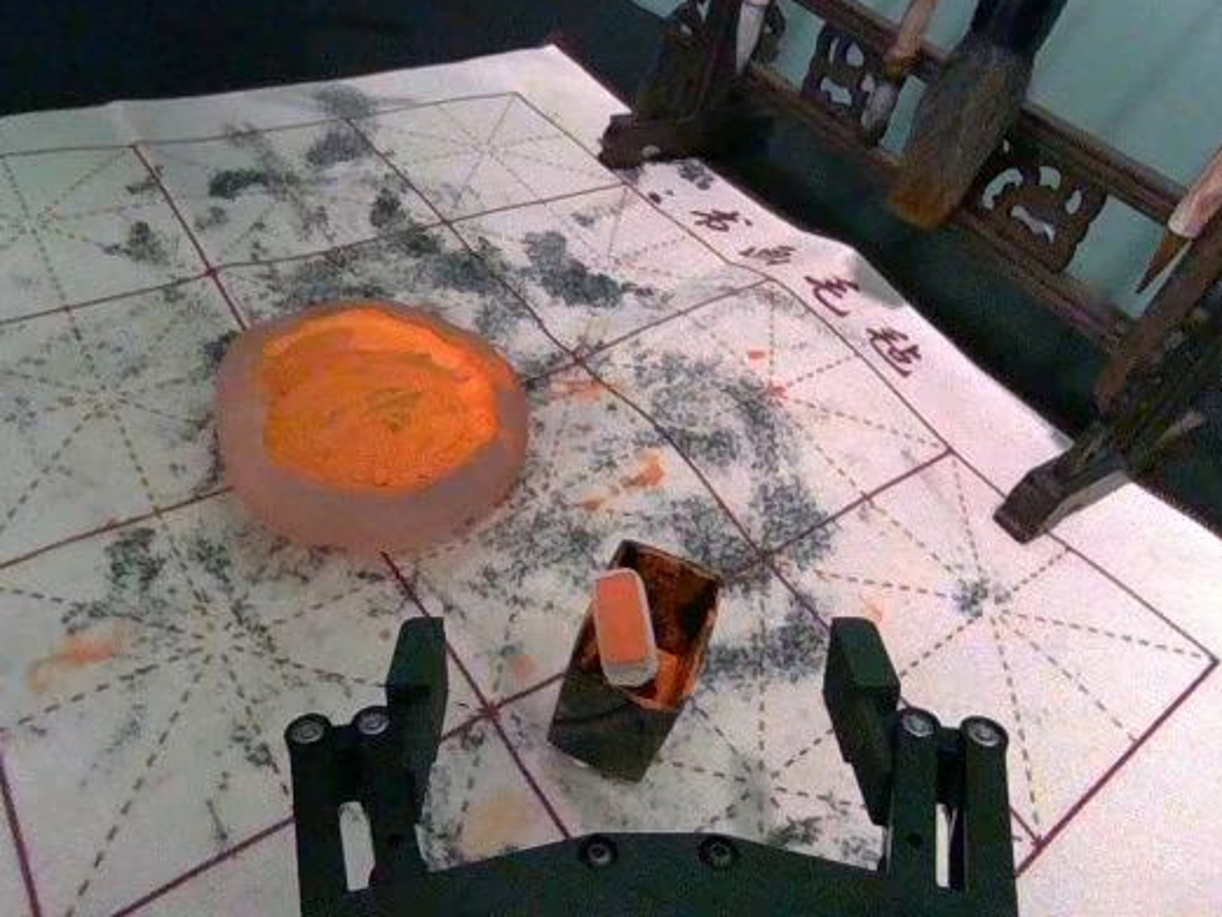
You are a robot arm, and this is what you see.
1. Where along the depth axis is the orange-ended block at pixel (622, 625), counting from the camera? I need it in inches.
7 in
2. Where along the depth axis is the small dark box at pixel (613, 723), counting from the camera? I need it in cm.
21 cm
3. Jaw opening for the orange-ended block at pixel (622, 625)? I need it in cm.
1 cm
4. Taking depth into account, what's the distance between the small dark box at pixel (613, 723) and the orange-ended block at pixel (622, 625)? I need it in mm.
38 mm
